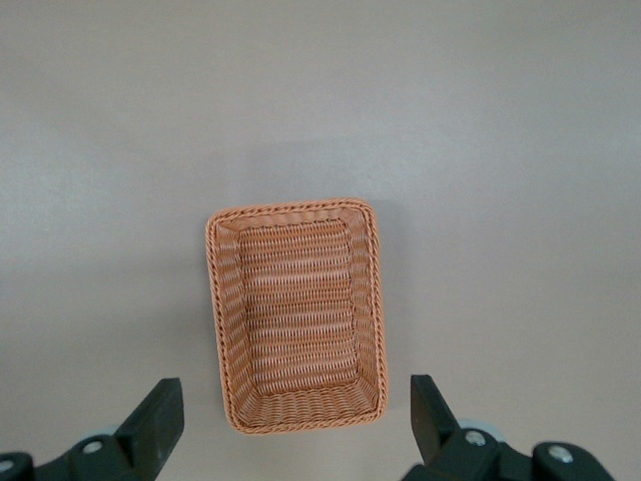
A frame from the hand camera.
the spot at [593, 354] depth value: 64.3 cm
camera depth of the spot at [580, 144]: 60.9 cm
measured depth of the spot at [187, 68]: 58.3 cm
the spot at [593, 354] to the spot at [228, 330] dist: 60.0 cm
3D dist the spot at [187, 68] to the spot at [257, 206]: 24.4 cm
